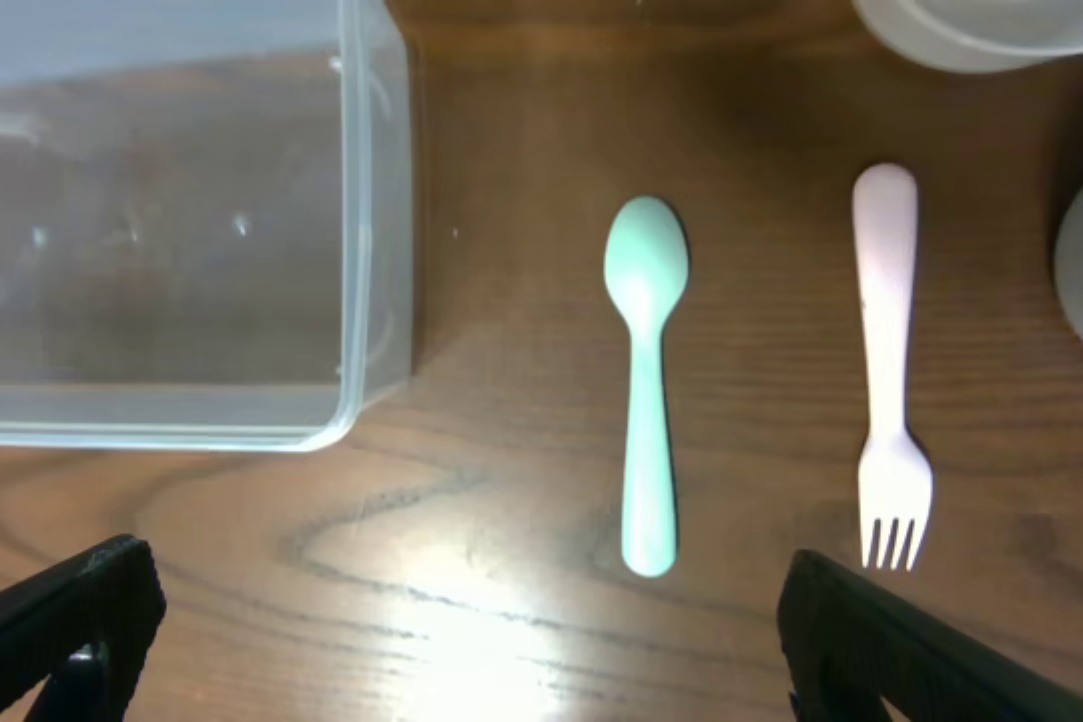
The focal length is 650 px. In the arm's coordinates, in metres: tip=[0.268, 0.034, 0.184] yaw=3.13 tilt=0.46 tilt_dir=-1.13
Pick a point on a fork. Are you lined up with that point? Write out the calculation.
Fork: at (895, 474)
Spot straight below the gripper: (556, 429)
Offset right in the picture ~ 0.132 m
Offset up in the picture ~ -0.012 m
Picture right, in the arm's axes = (cos(yaw), sin(yaw)) = (cos(3.13), sin(3.13)) = (-1.000, 0.012)
Picture up, in the arm's axes = (-sin(yaw), cos(yaw)) = (-0.012, -1.000)
Move = offset right * picture right + offset up * picture up = 0.132 * (-1.000, 0.012) + (-0.012) * (-0.012, -1.000) = (-0.132, 0.014) m
Goal = tip + move = (0.268, 0.034) + (-0.132, 0.014) = (0.136, 0.048) m
Length of the move = sqrt((-0.132)**2 + 0.014**2) = 0.133 m
Lined up (within 0.02 m)? 0.133 >= 0.02, so no
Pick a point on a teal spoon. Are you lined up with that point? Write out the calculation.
Teal spoon: at (646, 259)
Spot straight below the gripper: (556, 429)
Offset right in the picture ~ 0.037 m
Offset up in the picture ~ 0.071 m
Picture right, in the arm's axes = (cos(yaw), sin(yaw)) = (cos(3.13), sin(3.13)) = (-1.000, 0.012)
Picture up, in the arm's axes = (-sin(yaw), cos(yaw)) = (-0.012, -1.000)
Move = offset right * picture right + offset up * picture up = 0.037 * (-1.000, 0.012) + 0.071 * (-0.012, -1.000) = (-0.038, -0.071) m
Goal = tip + move = (0.268, 0.034) + (-0.038, -0.071) = (0.230, -0.037) m
Length of the move = sqrt((-0.038)**2 + (-0.071)**2) = 0.081 m
Lined up (within 0.02 m)? 0.081 >= 0.02, so no
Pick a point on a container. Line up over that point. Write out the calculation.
Container: at (119, 163)
Spot straight below the gripper: (556, 429)
Offset right in the picture ~ -0.219 m
Offset up in the picture ~ 0.127 m
Picture right, in the arm's axes = (cos(yaw), sin(yaw)) = (cos(3.13), sin(3.13)) = (-1.000, 0.012)
Picture up, in the arm's axes = (-sin(yaw), cos(yaw)) = (-0.012, -1.000)
Move = offset right * picture right + offset up * picture up = -0.219 * (-1.000, 0.012) + 0.127 * (-0.012, -1.000) = (0.217, -0.130) m
Goal = tip + move = (0.268, 0.034) + (0.217, -0.130) = (0.485, -0.096) m
Length of the move = sqrt(0.217**2 + (-0.130)**2) = 0.253 m
Lined up before the move (within 0.02 m)? 0.253 >= 0.02, so no
